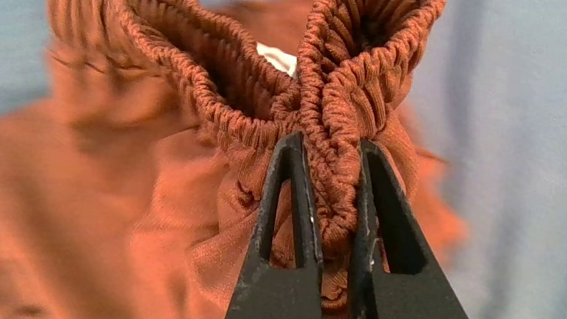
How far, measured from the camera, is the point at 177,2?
18.7cm

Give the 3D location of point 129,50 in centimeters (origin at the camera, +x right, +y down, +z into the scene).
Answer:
(-7.5, -5.3, 19.7)

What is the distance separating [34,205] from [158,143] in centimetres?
7.8

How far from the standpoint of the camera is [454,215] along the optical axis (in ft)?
0.89

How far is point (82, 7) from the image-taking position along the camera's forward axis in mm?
190

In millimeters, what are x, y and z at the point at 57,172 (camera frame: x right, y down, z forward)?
(-128, 7, 230)

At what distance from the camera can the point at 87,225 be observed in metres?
0.23

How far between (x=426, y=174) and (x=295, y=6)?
14.0 cm

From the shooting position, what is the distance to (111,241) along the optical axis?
233 millimetres

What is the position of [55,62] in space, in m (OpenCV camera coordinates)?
(-0.121, -0.052, 0.217)

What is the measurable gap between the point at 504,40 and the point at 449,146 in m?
0.09

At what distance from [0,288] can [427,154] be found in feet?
0.90

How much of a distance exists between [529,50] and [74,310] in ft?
1.12

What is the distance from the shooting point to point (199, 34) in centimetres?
19.1

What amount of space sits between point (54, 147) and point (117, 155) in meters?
0.04

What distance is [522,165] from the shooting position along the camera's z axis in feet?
0.91

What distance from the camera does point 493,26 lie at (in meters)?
0.28

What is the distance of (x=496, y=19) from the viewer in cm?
28.3
